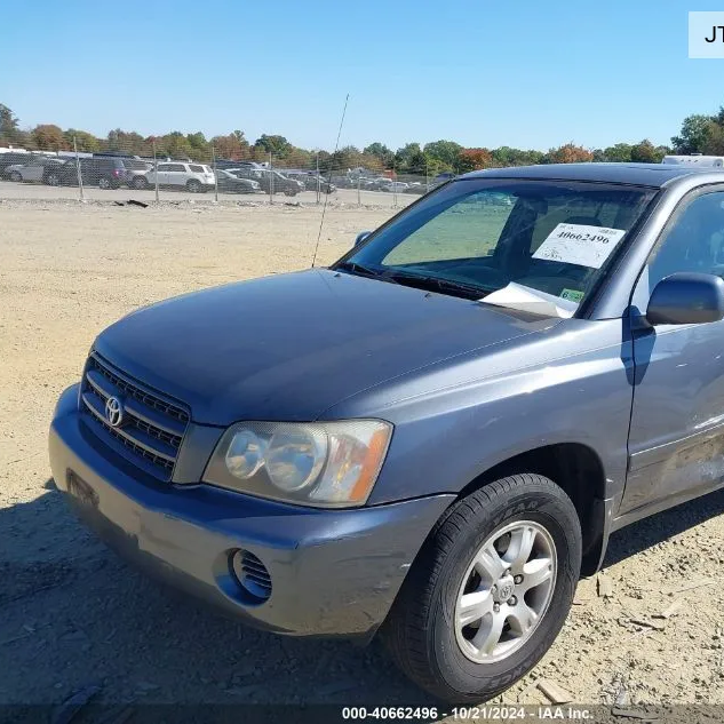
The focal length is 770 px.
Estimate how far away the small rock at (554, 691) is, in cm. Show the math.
Endpoints: (538, 681), (571, 702)
Real size ≈ 14.4 cm
Apparent size = sqrt((571 - 538)^2 + (702 - 681)^2) = 39 px
Depth = focal length * real size / apparent size = 770 * 14.4 / 39 = 284.3 cm
